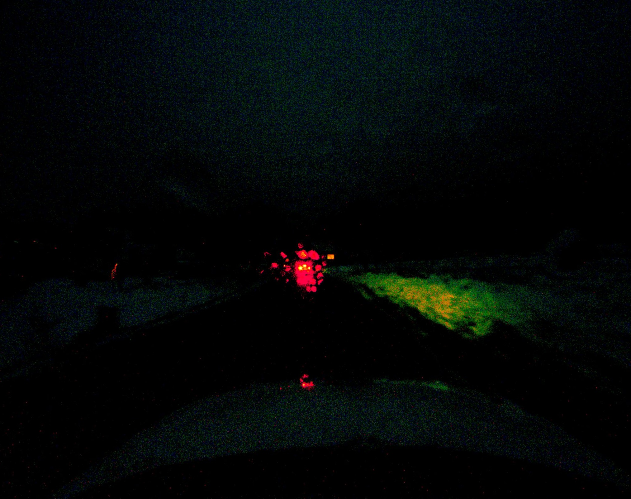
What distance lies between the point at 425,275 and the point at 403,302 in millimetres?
3063

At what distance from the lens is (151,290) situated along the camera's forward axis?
4264 cm

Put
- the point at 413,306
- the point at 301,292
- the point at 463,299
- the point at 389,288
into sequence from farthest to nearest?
the point at 301,292, the point at 389,288, the point at 413,306, the point at 463,299

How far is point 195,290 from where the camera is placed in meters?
40.2

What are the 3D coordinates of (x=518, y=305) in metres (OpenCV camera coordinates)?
(3.66, 0.99, 5.13)

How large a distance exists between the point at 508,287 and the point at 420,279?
6.10 m

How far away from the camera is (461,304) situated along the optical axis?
21.6ft

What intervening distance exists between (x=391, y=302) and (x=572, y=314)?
679 cm

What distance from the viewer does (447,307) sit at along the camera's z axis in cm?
689

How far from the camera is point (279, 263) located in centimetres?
7406

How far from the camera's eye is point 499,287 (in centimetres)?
648

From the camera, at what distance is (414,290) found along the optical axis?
1059 cm

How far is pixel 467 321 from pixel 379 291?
27.5ft

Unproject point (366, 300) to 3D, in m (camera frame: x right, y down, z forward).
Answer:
(2.17, 2.15, 12.56)

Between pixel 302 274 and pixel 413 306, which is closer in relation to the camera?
pixel 413 306

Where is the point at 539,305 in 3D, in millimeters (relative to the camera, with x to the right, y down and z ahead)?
(3682, 907, 4613)

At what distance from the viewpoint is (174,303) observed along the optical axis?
27.8 m

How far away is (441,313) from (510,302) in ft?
5.39

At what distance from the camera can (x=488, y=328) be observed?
481cm

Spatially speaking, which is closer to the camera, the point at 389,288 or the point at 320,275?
the point at 389,288

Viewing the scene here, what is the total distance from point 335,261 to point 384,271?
19485mm

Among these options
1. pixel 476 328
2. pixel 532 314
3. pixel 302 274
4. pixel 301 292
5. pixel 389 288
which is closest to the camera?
pixel 532 314
